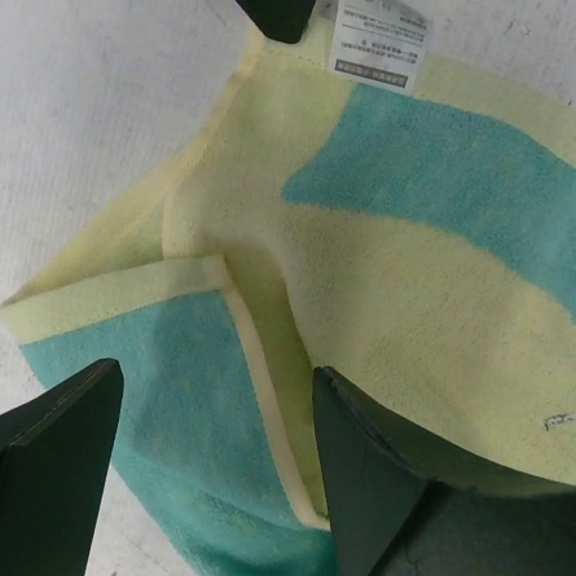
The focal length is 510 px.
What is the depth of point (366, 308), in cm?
19.8
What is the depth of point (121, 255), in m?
0.214
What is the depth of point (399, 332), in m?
0.200
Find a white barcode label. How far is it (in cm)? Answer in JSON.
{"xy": [382, 38], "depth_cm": 17.7}
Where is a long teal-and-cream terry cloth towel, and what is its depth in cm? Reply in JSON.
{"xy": [439, 245], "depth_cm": 18.9}
